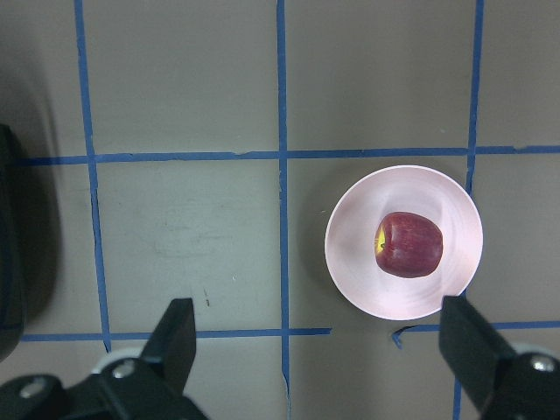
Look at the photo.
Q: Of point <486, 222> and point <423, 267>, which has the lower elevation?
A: point <486, 222>
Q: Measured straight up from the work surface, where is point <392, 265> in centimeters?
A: 7.1
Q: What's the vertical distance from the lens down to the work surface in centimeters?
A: 52.3
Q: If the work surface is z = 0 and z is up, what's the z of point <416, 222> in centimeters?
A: 6.5
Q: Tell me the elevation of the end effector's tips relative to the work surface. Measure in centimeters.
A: 37.1
